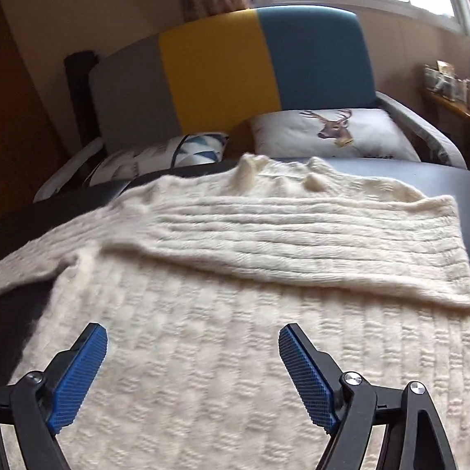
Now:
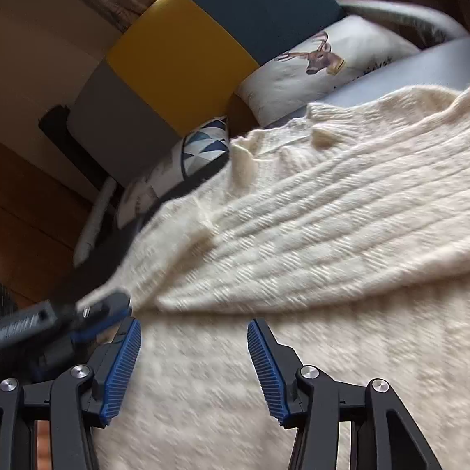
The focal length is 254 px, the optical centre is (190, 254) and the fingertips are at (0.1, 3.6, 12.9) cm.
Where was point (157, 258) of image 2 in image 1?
[146, 214]
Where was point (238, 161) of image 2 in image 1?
[243, 170]
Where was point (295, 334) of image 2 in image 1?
[254, 295]
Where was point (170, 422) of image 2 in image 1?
[124, 343]
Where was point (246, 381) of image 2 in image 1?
[207, 320]
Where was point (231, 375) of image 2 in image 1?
[194, 314]
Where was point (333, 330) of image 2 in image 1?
[284, 301]
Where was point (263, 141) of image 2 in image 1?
[265, 166]
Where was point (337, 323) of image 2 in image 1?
[287, 297]
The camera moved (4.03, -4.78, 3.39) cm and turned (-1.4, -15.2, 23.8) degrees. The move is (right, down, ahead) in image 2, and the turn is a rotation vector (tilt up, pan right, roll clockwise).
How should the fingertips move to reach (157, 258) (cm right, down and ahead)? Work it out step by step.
Same point in image 1: (146, 214)
Lens distortion: small
Corrected for the turn = (146, 214) rotated by (1.4, 15.2, -23.8) degrees = (198, 216)
Disparity in y = 216 − 258 = -42 px
Pixels from centre = 216 − 254 = -38 px
Depth = (focal length × move down − pixels from centre × move ahead) / disparity = (254 × (-4.78) − (-38) × 3.39) / (-42) = (-1214.12 − (-128.82)) / (-42) = -1085.3 / (-42) = 25.8 cm
Right of the camera = (x − centre x) × depth / focal length = (157 − 190) × 25.8 / 254 = -3.4 cm
Down from the camera = (y − centre y) × depth / focal length = (258 − 254) × 25.8 / 254 = 0.4 cm
From the fingertips = (right, down, depth) − fingertips = (-3.4, 0.4, 25.8) − (0.1, 3.6, 12.9) = (-3.5, -3.2, 12.9) cm
Between the fingers? no
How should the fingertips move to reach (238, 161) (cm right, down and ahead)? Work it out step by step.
Same point in image 1: (243, 170)
Lens distortion: too large to triangulate
Depth by eye ≈ 24.0 cm
Right of the camera ≈ 4.9 cm
Down from the camera ≈ -9.4 cm
From the fingertips = (right, down, depth) − fingertips = (4.9, -9.4, 24.0) − (0.1, 3.6, 12.9) = (4.8, -13.0, 11.1) cm
Between the fingers? no
